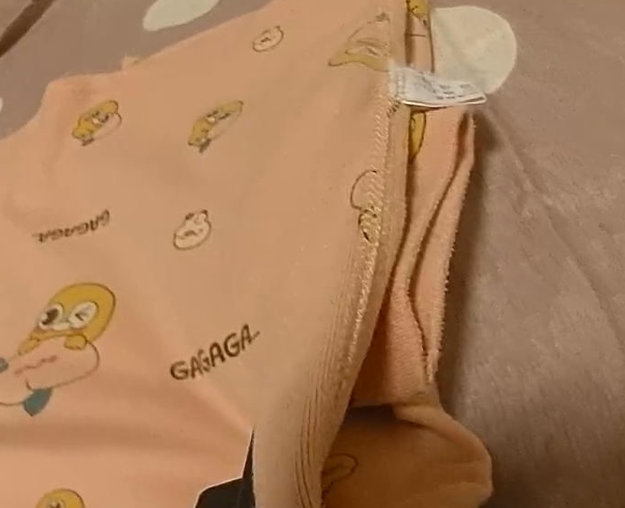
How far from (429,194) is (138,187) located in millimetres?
102

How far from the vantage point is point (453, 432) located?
99 mm

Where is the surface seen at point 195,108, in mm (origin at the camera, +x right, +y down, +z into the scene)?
(-42, -53, 196)

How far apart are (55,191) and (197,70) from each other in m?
0.07

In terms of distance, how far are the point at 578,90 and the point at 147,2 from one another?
27.8 centimetres

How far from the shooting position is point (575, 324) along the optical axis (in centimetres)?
11.4

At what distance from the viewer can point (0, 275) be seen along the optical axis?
186 mm

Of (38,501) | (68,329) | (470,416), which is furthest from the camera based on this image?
(68,329)

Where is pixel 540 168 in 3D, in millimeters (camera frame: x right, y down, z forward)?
(61, -24, 140)

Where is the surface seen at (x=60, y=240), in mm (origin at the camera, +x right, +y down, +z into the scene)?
(-89, -6, 185)

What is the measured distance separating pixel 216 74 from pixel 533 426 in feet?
0.54

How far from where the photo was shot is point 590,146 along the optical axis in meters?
0.14

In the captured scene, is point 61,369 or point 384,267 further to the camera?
point 61,369

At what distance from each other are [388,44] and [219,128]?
6.1 centimetres

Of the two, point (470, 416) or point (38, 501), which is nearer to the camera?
point (470, 416)

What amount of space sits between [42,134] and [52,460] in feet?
0.51

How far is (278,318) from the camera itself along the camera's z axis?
0.423 feet

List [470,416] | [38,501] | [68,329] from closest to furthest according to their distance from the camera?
[470,416] → [38,501] → [68,329]

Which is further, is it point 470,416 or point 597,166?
point 597,166

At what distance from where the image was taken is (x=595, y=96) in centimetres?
14.7

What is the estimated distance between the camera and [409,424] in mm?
105

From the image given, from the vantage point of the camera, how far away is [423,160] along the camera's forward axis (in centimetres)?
13.8

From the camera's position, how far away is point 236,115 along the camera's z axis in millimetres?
182
